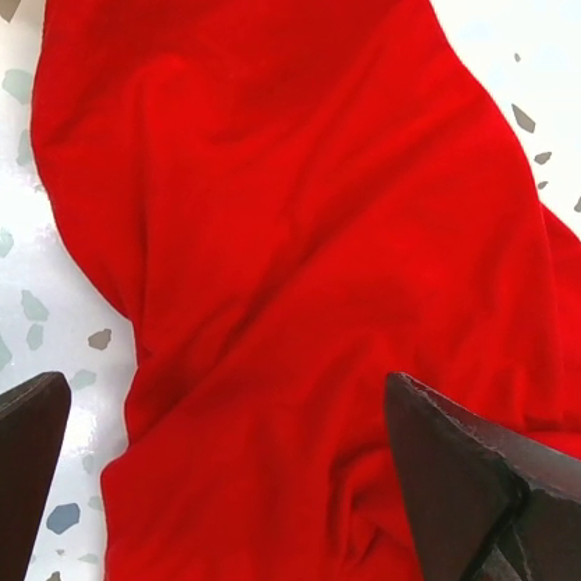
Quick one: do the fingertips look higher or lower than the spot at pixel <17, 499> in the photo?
higher

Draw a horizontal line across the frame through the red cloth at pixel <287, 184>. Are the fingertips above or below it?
below

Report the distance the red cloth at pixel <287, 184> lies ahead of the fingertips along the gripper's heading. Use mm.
123 mm

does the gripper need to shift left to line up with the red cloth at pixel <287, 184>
no

